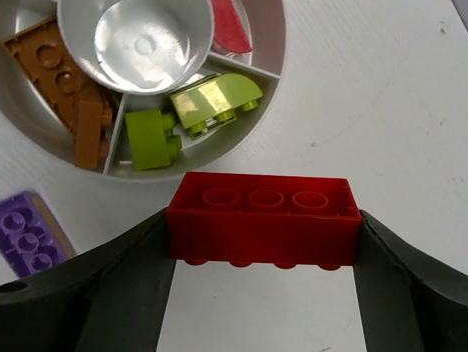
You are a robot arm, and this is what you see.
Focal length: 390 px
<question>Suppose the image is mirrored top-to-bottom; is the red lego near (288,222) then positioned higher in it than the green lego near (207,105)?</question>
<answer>yes</answer>
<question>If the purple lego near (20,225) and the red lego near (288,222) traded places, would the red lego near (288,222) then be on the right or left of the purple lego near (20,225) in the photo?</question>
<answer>left</answer>
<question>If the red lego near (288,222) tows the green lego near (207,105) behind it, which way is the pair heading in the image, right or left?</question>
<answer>right</answer>
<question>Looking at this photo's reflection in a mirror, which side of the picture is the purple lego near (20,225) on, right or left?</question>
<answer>right</answer>
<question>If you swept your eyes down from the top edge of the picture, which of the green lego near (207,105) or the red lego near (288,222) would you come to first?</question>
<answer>the green lego</answer>
